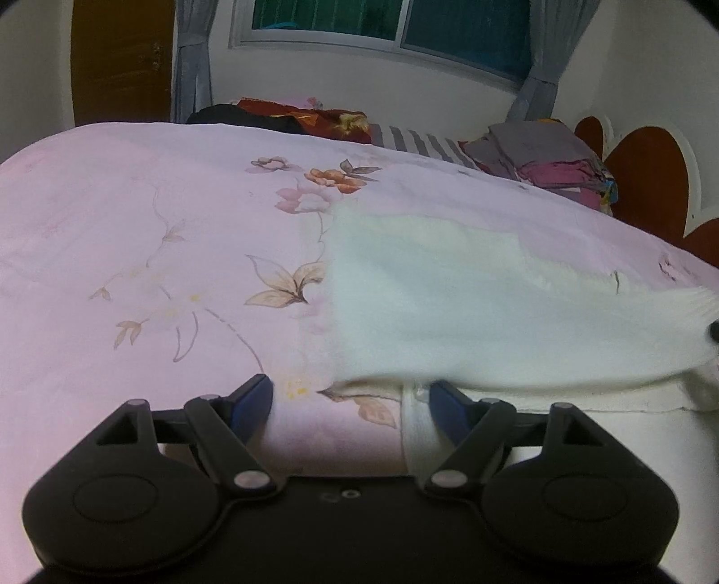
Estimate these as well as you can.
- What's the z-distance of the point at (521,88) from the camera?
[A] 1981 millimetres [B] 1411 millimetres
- [B] 1411 millimetres
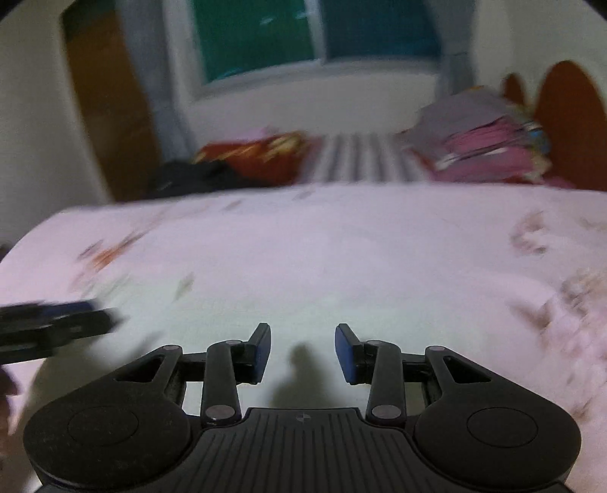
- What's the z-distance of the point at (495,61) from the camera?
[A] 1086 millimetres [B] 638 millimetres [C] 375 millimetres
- [A] 1086 millimetres
